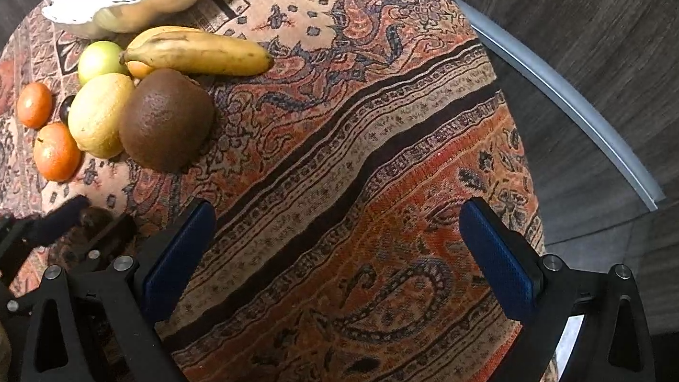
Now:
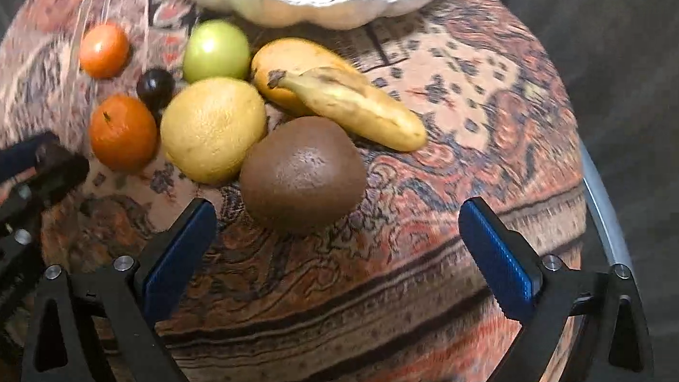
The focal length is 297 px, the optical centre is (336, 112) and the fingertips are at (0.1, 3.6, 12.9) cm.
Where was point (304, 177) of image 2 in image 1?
[147, 111]
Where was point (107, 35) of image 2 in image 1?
[32, 91]
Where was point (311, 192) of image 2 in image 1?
[154, 120]
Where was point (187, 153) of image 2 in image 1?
[83, 133]
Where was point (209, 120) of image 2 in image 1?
[88, 104]
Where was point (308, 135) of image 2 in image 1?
[146, 83]
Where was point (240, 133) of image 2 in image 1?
[112, 105]
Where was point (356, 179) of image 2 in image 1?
[188, 101]
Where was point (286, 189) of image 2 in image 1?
[140, 127]
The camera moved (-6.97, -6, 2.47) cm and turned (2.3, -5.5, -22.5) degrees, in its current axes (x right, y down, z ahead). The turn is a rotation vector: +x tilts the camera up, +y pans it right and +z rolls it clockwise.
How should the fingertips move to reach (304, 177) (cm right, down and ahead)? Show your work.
Match in image 1: (147, 111)
Lens distortion: too large to triangulate
Depth by eye ≈ 12.7 cm
Right of the camera = (x − centre x) × depth / focal length = (304 − 336) × 12.7 / 297 = -1.4 cm
Down from the camera = (y − centre y) × depth / focal length = (177 − 112) × 12.7 / 297 = 2.8 cm
From the fingertips = (right, down, depth) − fingertips = (-1.4, 2.8, 12.7) − (0.1, 3.6, 12.9) = (-1.5, -0.8, -0.2) cm
Would the fingertips close on that exact spot? yes
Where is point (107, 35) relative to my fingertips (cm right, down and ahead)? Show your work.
Match in image 1: (32, 91)
Lens distortion: too large to triangulate
Depth by eye ≈ 16.9 cm
Right of the camera ≈ -17.4 cm
Down from the camera ≈ -5.9 cm
From the fingertips = (right, down, depth) − fingertips = (-17.4, -5.9, 16.9) − (0.1, 3.6, 12.9) = (-17.5, -9.5, 4.0) cm
Would the fingertips close on that exact spot? no
